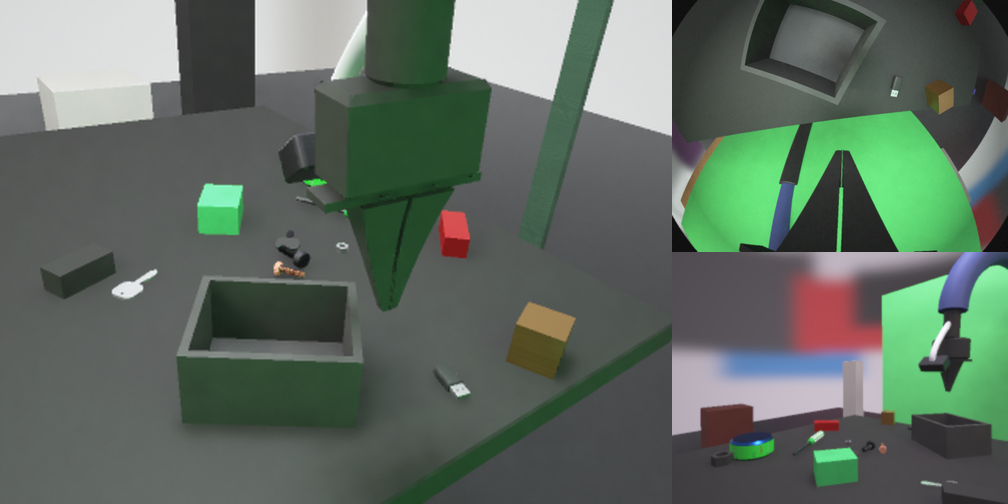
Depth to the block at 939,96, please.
13.9 centimeters
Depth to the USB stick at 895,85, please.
16.5 centimeters
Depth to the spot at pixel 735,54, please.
12.4 centimeters
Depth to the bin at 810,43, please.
13.3 centimeters
